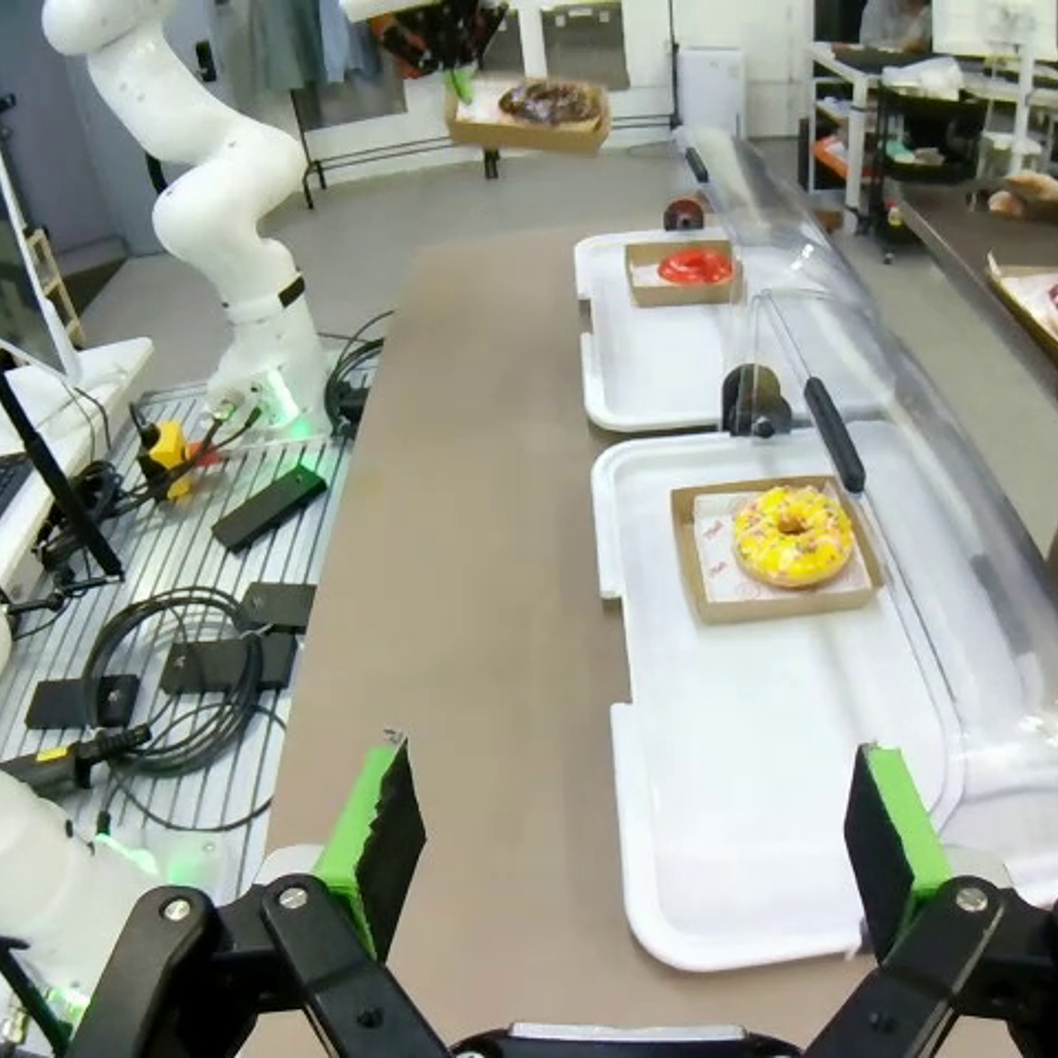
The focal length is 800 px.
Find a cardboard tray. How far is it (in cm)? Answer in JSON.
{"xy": [812, 600], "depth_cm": 57.5}
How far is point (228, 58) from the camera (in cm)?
303.0
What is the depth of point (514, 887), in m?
0.458
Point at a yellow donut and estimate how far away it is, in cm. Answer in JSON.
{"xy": [794, 534], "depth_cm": 61.4}
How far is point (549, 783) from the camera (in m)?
0.508
